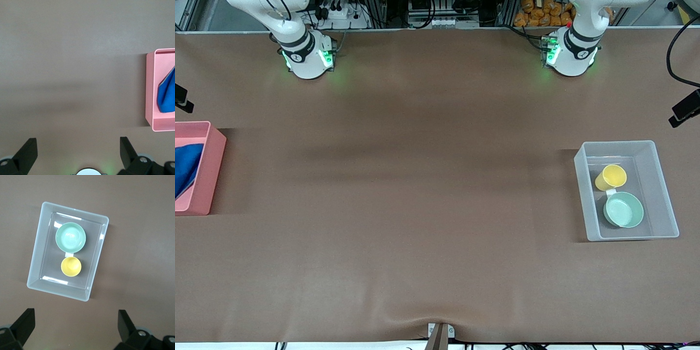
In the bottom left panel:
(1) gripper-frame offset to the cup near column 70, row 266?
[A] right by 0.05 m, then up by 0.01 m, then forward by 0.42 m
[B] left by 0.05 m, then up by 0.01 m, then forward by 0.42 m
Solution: B
